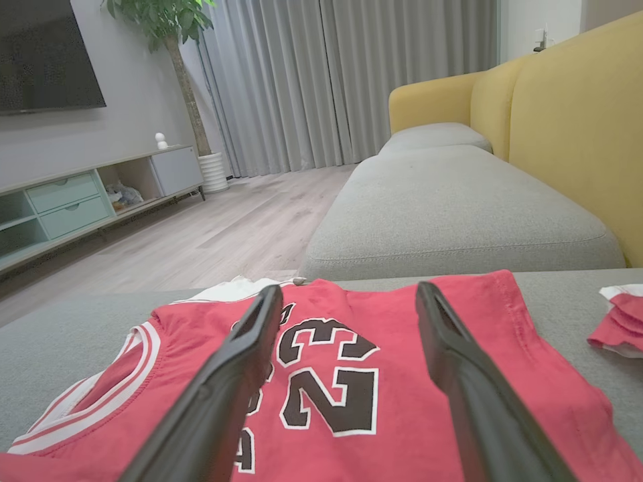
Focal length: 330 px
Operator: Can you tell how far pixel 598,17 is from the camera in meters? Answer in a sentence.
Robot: In camera coordinates, pixel 598,17 has a depth of 1.19 m.
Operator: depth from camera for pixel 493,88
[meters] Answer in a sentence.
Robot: The camera is separated from pixel 493,88 by 1.60 m.
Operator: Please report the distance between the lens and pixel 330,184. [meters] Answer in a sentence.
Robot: Along the camera's viewing axis, pixel 330,184 is 2.85 m out.
